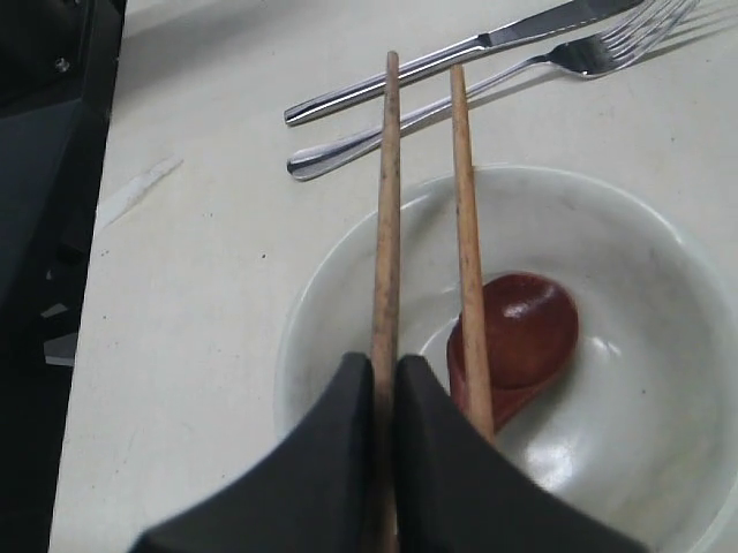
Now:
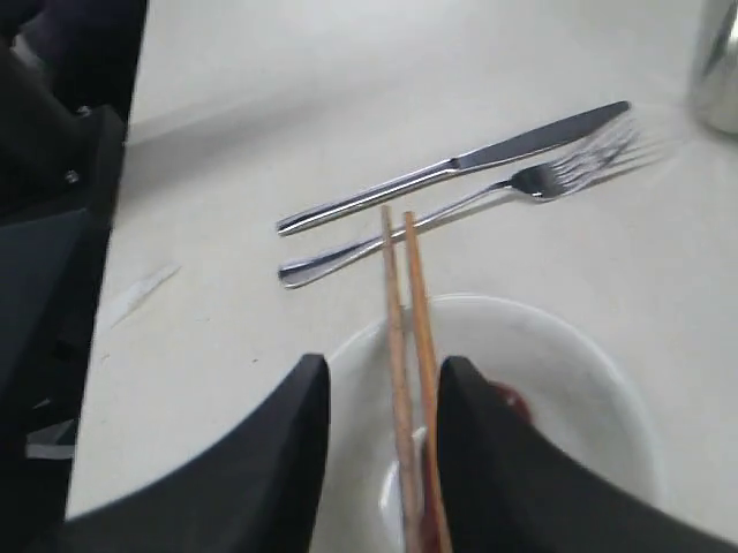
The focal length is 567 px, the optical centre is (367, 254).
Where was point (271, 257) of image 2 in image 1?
[279, 149]
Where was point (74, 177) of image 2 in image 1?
[64, 66]
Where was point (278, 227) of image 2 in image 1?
[286, 116]
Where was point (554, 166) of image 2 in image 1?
[604, 38]
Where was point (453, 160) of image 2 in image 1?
[483, 36]
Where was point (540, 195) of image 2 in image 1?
[586, 71]
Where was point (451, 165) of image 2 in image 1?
[480, 42]
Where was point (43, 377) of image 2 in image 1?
[45, 283]
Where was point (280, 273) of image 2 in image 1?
[290, 166]
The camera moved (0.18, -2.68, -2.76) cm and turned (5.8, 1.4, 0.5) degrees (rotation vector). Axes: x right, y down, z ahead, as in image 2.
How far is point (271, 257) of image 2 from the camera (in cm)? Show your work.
Match in image 1: (279, 149)
Lens distortion: small
Corrected for the turn = (279, 149) rotated by (-5.8, -1.4, -0.5) degrees = (265, 208)
Disparity in y = 208 - 257 = -49 px
Pixels from centre = 208 - 254 = -46 px
Depth = (focal length * move down - pixels from centre * move ahead) / disparity = (567 * (-2.68) - (-46) * (-2.76)) / (-49) = (-1519.56 - 126.96) / (-49) = -1646.52 / (-49) = 33.6 cm
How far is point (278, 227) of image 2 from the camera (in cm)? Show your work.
Match in image 1: (286, 116)
Lens distortion: small
Corrected for the turn = (286, 116) rotated by (-5.8, -1.4, -0.5) degrees = (273, 176)
Disparity in y = 176 - 227 = -51 px
Pixels from centre = 176 - 254 = -78 px
Depth = (focal length * move down - pixels from centre * move ahead) / disparity = (567 * (-2.68) - (-78) * (-2.76)) / (-51) = (-1519.56 - 215.28) / (-51) = -1734.84 / (-51) = 34.0 cm
